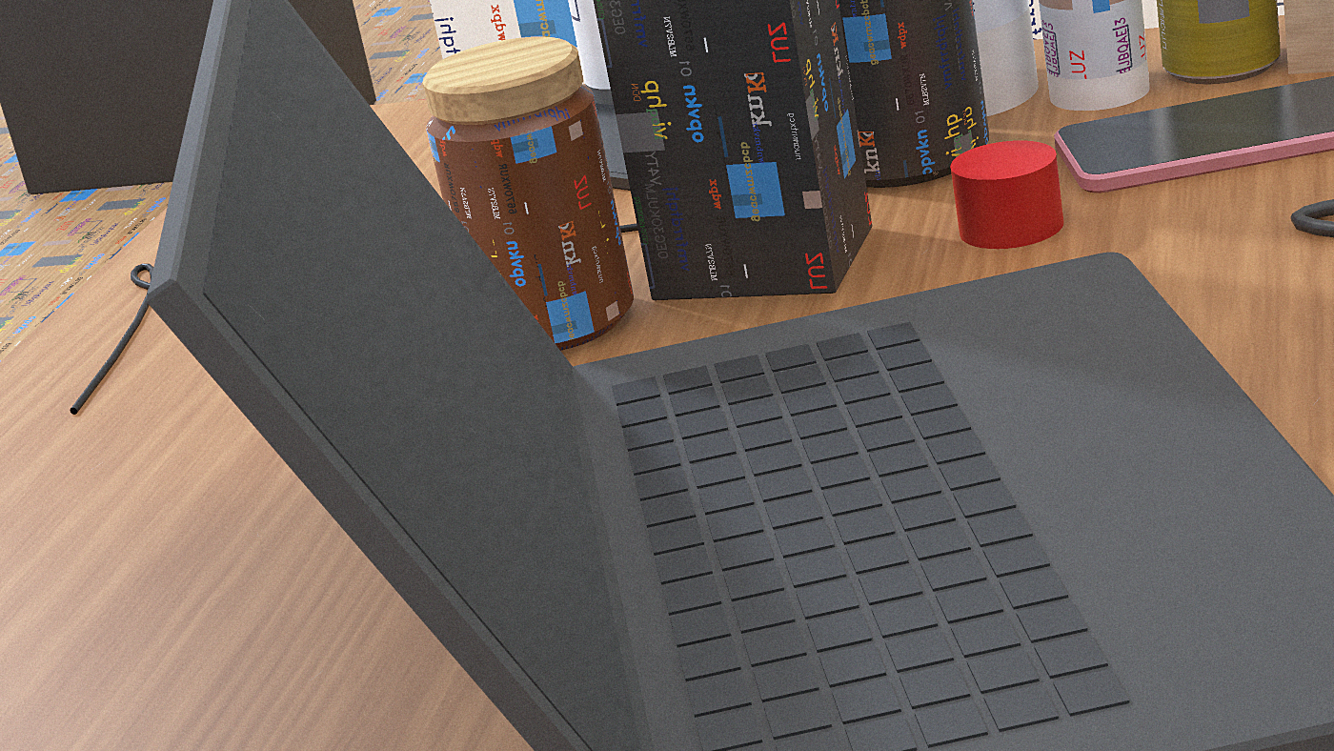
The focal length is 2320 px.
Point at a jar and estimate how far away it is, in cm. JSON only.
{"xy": [532, 179], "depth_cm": 87.4}
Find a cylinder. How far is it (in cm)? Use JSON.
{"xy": [1007, 194], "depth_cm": 91.2}
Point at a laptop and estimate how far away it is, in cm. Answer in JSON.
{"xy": [751, 473], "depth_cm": 76.0}
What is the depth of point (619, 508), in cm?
75.4
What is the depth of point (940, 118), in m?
0.989
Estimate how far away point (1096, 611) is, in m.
0.648
